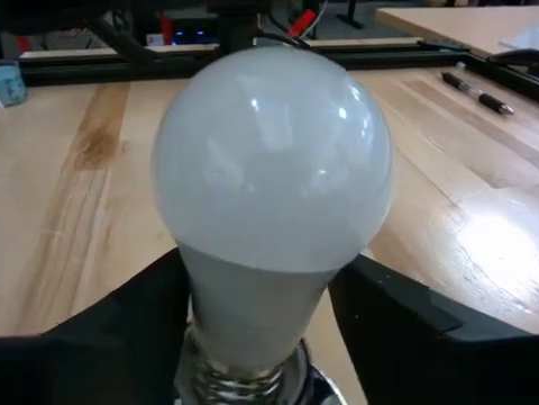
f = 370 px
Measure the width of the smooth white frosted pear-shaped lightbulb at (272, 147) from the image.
0.04 m

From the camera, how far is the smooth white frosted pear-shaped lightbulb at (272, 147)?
0.06 m

